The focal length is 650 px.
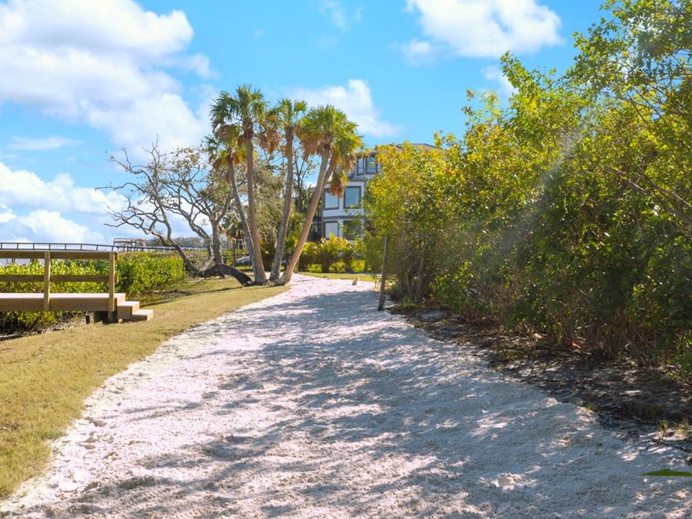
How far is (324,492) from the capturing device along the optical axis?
4171 millimetres

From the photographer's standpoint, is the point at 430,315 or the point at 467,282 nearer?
the point at 467,282

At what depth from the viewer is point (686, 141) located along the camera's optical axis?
16.7 feet

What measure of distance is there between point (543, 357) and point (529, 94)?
10.4 ft

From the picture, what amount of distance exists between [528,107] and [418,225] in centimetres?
570

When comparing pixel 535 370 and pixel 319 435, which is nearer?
pixel 319 435

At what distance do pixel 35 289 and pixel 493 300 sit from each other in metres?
10.6

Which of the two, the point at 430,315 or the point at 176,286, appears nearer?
the point at 430,315

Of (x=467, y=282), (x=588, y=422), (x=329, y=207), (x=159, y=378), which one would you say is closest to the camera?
(x=588, y=422)

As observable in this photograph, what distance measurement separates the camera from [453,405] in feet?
20.1

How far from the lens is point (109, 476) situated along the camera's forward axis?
14.6ft

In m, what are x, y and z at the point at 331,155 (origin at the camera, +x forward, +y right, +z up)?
(24.77, -0.56, 3.97)

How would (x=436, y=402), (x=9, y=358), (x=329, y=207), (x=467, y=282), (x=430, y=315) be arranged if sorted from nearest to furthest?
(x=436, y=402)
(x=9, y=358)
(x=467, y=282)
(x=430, y=315)
(x=329, y=207)

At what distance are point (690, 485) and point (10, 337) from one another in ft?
40.2

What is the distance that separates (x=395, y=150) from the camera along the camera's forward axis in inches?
711

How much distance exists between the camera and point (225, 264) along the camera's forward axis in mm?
29271

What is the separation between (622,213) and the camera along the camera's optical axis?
6291 mm

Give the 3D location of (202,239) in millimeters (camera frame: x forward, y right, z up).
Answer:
(30578, -6762, 929)

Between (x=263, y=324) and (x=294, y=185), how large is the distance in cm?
3276

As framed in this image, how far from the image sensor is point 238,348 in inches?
371

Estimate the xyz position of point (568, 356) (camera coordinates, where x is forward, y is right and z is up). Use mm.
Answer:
(7896, 2667, -1159)

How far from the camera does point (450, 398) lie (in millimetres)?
6406

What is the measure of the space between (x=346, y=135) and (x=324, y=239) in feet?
72.0
